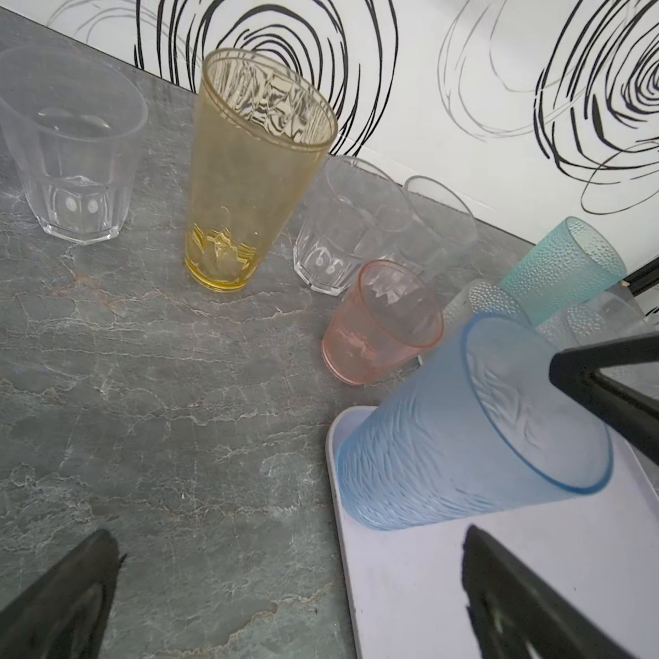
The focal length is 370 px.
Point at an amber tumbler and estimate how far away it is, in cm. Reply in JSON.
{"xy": [252, 177], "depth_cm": 21.5}
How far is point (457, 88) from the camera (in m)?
0.48
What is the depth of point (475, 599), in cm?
8.7
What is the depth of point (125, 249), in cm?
29.2
